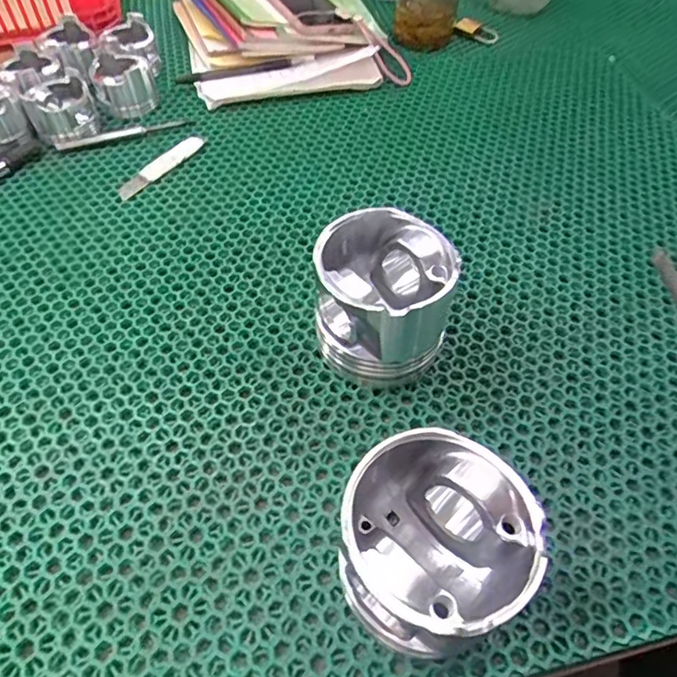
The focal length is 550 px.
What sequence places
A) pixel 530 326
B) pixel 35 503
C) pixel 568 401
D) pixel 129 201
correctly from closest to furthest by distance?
pixel 35 503, pixel 568 401, pixel 530 326, pixel 129 201

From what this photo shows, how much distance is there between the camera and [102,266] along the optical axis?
470mm

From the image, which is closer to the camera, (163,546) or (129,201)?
(163,546)

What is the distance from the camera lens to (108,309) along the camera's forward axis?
0.442 meters

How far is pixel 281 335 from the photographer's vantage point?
1.410 feet

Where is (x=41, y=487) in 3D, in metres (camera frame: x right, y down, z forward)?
(-0.191, 0.096, 0.352)

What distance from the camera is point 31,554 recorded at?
0.329 metres

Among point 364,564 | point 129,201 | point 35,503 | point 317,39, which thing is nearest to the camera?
point 364,564

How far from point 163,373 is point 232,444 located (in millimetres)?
81

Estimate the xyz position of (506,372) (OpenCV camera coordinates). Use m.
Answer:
(0.126, 0.025, 0.410)

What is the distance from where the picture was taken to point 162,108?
0.609 meters

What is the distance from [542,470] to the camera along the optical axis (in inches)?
14.34

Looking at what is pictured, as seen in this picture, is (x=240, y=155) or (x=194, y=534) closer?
(x=194, y=534)

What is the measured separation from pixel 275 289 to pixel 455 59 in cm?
41.8

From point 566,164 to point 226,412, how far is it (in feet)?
1.408

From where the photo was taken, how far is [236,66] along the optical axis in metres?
0.625

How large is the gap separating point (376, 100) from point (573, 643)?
1.808ft

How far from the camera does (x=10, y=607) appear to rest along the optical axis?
31.2cm

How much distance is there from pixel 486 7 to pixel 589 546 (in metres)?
0.717

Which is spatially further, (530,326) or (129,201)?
(129,201)

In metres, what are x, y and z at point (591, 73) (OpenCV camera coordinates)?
(0.294, -0.308, 0.639)

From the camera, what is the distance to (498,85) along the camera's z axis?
2.129 ft

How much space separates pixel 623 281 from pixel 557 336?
0.308 ft
